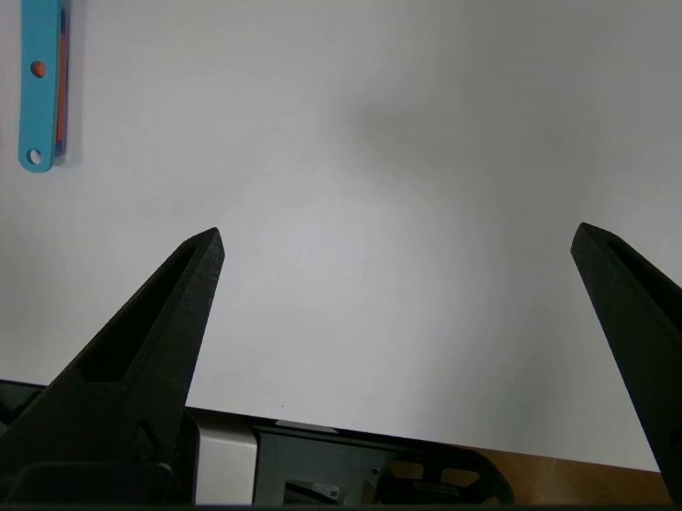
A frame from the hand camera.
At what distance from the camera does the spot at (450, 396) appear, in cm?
31.0 cm
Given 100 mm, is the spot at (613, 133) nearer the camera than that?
nope
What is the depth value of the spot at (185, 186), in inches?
11.5 in
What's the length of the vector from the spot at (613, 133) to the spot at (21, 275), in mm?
385 mm
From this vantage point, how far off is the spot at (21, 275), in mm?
314 mm
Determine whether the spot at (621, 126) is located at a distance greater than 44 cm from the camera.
nope
